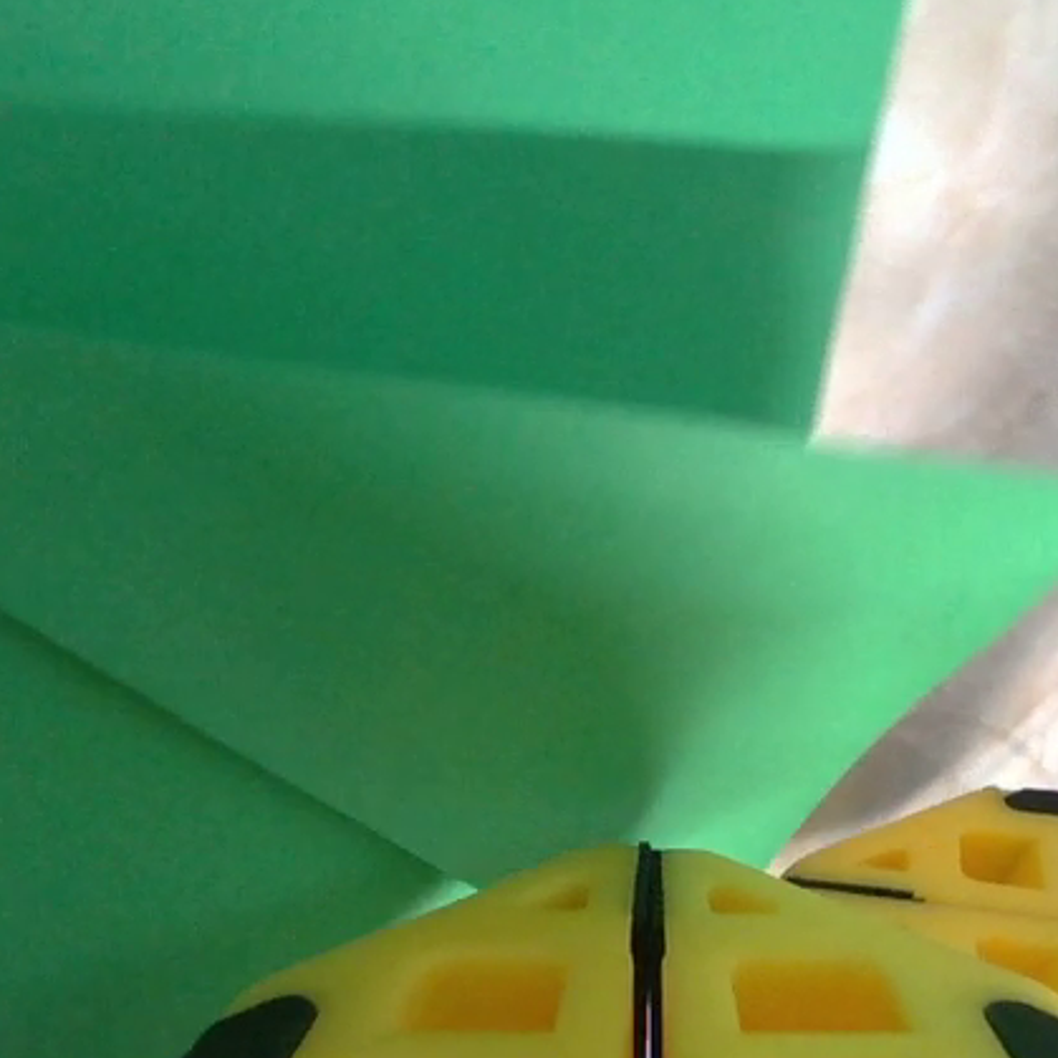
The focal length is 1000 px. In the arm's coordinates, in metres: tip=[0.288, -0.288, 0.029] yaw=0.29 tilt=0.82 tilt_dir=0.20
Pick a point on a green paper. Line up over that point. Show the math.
Green paper: at (516, 627)
Where the gripper would land: (543, 814)
Gap right in the image ≈ -0.011 m
Gap up in the image ≈ 0.034 m
Image right, in the arm's axes = (cos(yaw), sin(yaw)) = (cos(0.29), sin(0.29)) = (0.958, 0.286)
Image up, in the arm's axes = (-sin(yaw), cos(yaw)) = (-0.286, 0.958)
Move = gap right * image right + gap up * image up = -0.011 * (0.958, 0.286) + 0.034 * (-0.286, 0.958) = (-0.020, 0.029) m
New position = tip + move = (0.288, -0.288) + (-0.020, 0.029) = (0.268, -0.259) m
Length of the move = sqrt((-0.020)^2 + 0.029^2) = 0.035 m
Lined up before moving (within 0.02 m)? 0.035 >= 0.02, so no
